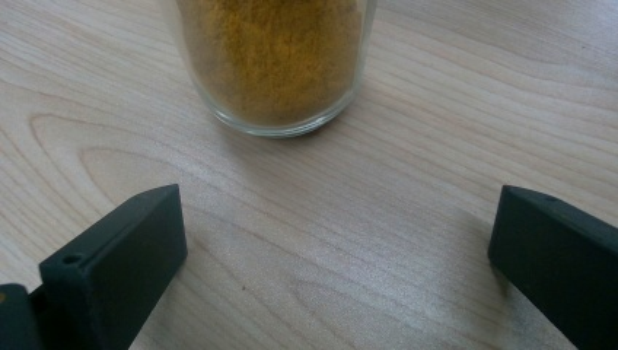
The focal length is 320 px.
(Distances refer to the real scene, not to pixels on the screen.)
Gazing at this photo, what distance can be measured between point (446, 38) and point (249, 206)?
83 mm

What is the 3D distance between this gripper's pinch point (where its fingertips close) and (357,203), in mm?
37

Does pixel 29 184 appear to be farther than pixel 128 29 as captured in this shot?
No

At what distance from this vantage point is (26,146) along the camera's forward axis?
0.268 feet

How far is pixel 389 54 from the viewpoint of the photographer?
99 millimetres

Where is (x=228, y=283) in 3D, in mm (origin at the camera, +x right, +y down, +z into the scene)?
(-17, 23, 67)

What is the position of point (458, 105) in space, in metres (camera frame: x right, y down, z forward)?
(0.043, -0.020, 0.089)

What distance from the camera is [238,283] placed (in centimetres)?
6.7

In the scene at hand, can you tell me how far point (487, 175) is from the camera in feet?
0.259

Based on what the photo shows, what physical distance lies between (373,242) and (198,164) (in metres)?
0.047

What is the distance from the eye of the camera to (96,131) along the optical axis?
3.30 inches

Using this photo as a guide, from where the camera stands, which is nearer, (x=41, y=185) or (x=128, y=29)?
(x=41, y=185)

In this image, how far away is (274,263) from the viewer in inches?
2.71

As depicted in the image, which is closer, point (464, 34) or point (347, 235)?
point (347, 235)

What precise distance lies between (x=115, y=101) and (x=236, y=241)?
0.182 feet

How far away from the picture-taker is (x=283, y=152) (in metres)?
0.082

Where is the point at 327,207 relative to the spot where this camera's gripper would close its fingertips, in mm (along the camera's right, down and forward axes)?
(-4, -1, -37)

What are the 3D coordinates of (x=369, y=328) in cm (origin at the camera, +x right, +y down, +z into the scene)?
(1.2, 3.1, 6.3)

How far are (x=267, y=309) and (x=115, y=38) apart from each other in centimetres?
9.7

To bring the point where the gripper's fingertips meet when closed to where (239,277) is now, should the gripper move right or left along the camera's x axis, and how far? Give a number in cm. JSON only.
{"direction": "left", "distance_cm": 2.3}

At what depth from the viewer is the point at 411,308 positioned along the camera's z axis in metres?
0.065

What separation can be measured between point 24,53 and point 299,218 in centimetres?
10.1

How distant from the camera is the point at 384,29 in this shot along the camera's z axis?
0.104m

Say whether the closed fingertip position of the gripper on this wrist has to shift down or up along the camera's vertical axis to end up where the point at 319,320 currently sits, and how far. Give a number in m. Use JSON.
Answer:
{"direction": "down", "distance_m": 0.021}
